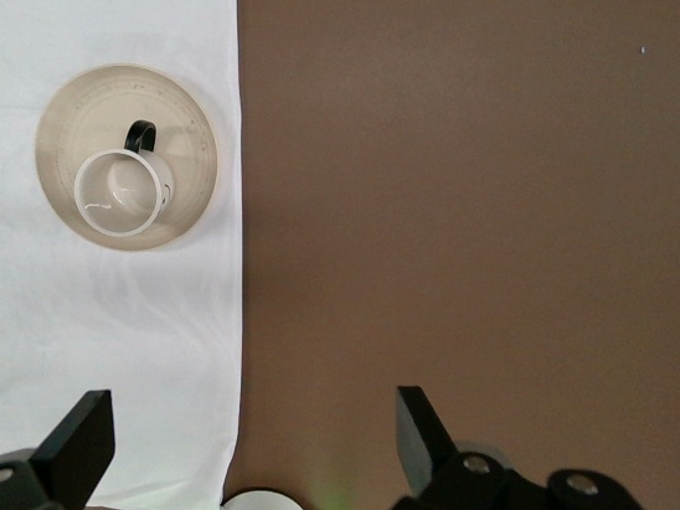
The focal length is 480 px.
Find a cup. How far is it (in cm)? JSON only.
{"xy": [123, 185], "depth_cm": 60.6}
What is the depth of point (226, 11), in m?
0.57
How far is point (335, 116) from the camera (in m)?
0.59
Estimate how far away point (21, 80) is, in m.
0.59
